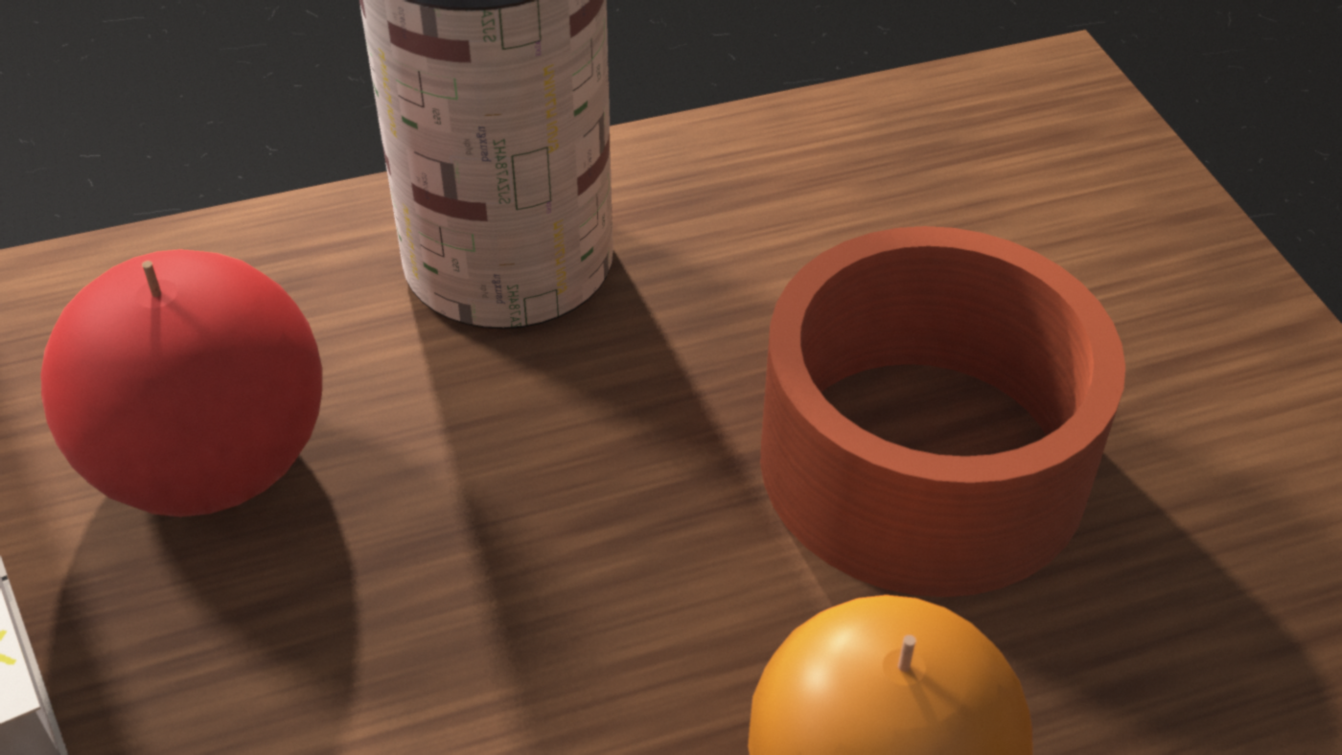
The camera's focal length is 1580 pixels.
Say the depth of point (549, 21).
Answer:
40 centimetres
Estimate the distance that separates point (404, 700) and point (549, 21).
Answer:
18 centimetres
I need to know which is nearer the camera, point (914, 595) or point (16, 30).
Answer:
point (914, 595)
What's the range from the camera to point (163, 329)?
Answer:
39 centimetres
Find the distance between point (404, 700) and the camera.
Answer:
39 centimetres
